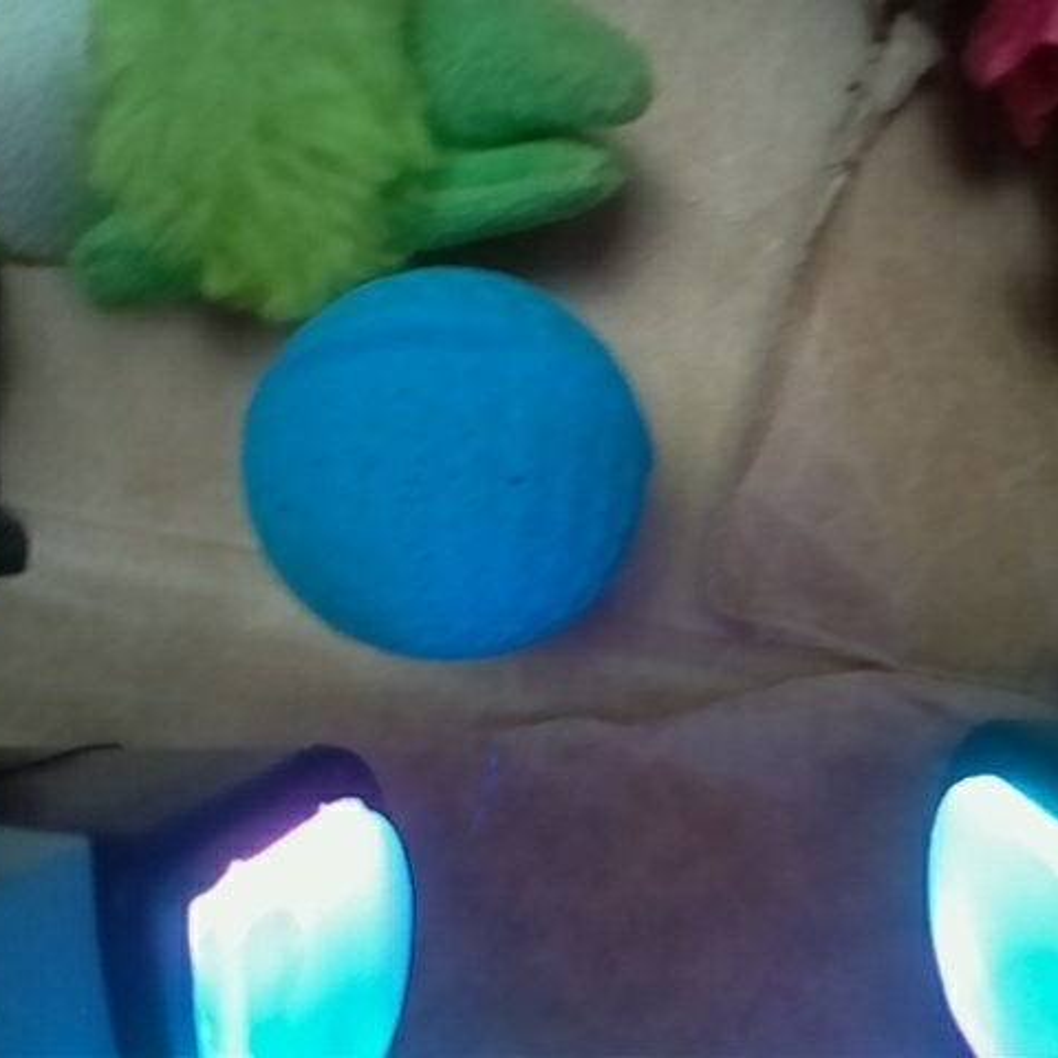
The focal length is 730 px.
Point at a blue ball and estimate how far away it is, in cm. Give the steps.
Position in the image: (446, 463)
Opposite edges: (331, 622), (565, 310)
Size in pixels = √((565 − 331)² + (622 − 310)²) = 390 px
True size ≈ 3.8 cm
Distance = focal length × true size / size in pixels = 730 × 3.8 / 390 = 7.1 cm
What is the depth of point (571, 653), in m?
0.101
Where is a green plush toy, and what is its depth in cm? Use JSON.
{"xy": [300, 135], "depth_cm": 6.2}
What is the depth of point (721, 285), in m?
0.090
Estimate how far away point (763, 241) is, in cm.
8.9
